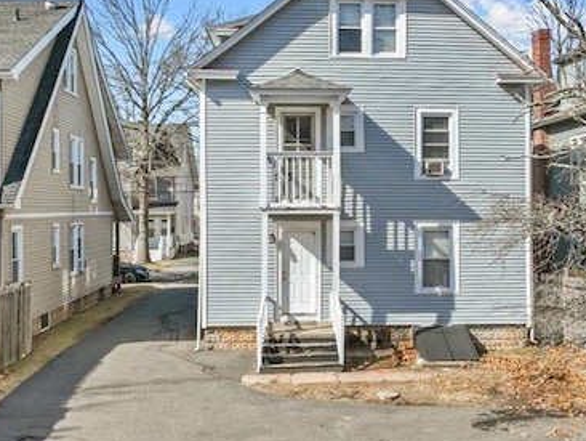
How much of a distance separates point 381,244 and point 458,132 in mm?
3434

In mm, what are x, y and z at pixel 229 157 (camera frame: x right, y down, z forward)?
(-1520, -1525, 17634)

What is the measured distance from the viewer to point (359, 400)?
508 inches

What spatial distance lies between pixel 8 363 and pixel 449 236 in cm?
1044

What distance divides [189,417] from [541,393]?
21.4 feet

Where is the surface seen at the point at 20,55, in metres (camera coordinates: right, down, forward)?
(-6.62, -4.02, 18.23)

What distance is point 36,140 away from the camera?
62.3 feet

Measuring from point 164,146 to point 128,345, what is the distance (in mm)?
27428

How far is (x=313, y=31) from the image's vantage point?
17640 mm

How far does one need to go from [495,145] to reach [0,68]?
475 inches

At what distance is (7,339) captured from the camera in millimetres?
15322

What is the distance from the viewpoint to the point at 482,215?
17.4 meters

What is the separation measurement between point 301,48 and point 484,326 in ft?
27.2

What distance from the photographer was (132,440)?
10732mm

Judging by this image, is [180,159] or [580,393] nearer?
[580,393]

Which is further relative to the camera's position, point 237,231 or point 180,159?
point 180,159

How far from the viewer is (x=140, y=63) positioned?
4098 centimetres

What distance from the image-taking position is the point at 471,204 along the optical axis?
1746 centimetres

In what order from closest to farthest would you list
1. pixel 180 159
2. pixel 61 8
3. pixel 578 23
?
pixel 578 23 → pixel 61 8 → pixel 180 159

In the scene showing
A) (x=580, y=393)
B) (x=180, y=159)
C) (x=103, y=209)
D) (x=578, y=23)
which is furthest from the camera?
(x=180, y=159)

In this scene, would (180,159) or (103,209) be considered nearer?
(103,209)

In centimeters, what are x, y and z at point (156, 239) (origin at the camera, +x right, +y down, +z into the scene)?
(-900, 131, 4813)

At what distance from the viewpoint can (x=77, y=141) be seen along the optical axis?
2390 centimetres
